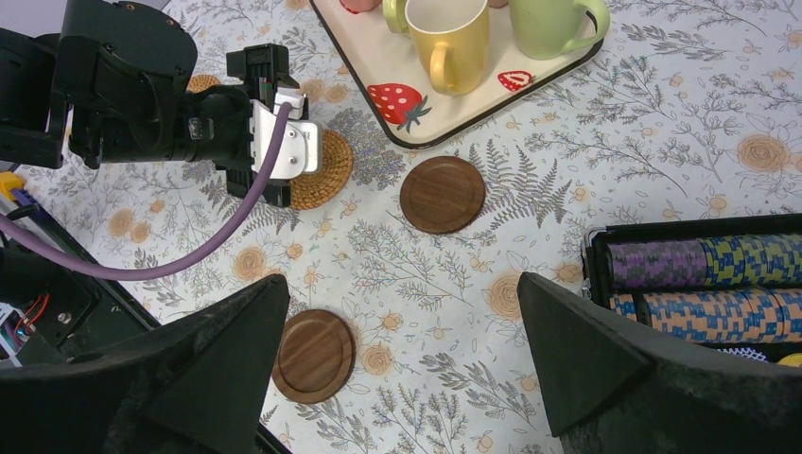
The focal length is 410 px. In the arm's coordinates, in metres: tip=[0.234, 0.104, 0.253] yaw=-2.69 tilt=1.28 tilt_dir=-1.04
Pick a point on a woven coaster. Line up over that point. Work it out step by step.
Woven coaster: pixel (316, 186)
Where the gripper would land: (473, 352)
Offset right in the picture ≈ -0.165 m
Offset up in the picture ≈ 0.186 m
Picture right, in the arm's axes = (cos(yaw), sin(yaw)) = (cos(-2.69), sin(-2.69)) = (-0.900, -0.436)
Picture up, in the arm's axes = (-sin(yaw), cos(yaw)) = (0.436, -0.900)
Move = offset right · picture right + offset up · picture up = -0.165 · (-0.900, -0.436) + 0.186 · (0.436, -0.900) = (0.230, -0.095) m
Goal = tip + move = (0.234, 0.104) + (0.230, -0.095) = (0.464, 0.009) m
Distance to move = √(0.230² + (-0.095)²) = 0.249 m
Lined up before moving (within 0.02 m)? 0.249 ≥ 0.02, so no
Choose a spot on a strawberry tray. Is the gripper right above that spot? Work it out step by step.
Strawberry tray: pixel (422, 115)
Where the gripper would land: (473, 352)
Offset right in the picture ≈ -0.041 m
Offset up in the picture ≈ 0.266 m
Picture right, in the arm's axes = (cos(yaw), sin(yaw)) = (cos(-2.69), sin(-2.69)) = (-0.900, -0.436)
Picture up, in the arm's axes = (-sin(yaw), cos(yaw)) = (0.436, -0.900)
Move = offset right · picture right + offset up · picture up = -0.041 · (-0.900, -0.436) + 0.266 · (0.436, -0.900) = (0.153, -0.222) m
Goal = tip + move = (0.234, 0.104) + (0.153, -0.222) = (0.387, -0.118) m
Distance to move = √(0.153² + (-0.222)²) = 0.270 m
Lined up (within 0.02 m)? 0.270 ≥ 0.02, so no
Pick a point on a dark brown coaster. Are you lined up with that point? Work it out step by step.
Dark brown coaster: pixel (444, 183)
Where the gripper would land: (473, 352)
Offset right in the picture ≈ -0.019 m
Offset up in the picture ≈ 0.172 m
Picture right, in the arm's axes = (cos(yaw), sin(yaw)) = (cos(-2.69), sin(-2.69)) = (-0.900, -0.436)
Picture up, in the arm's axes = (-sin(yaw), cos(yaw)) = (0.436, -0.900)
Move = offset right · picture right + offset up · picture up = -0.019 · (-0.900, -0.436) + 0.172 · (0.436, -0.900) = (0.092, -0.147) m
Goal = tip + move = (0.234, 0.104) + (0.092, -0.147) = (0.326, -0.043) m
Distance to move = √(0.092² + (-0.147)²) = 0.173 m
Lined up (within 0.02 m)? 0.173 ≥ 0.02, so no
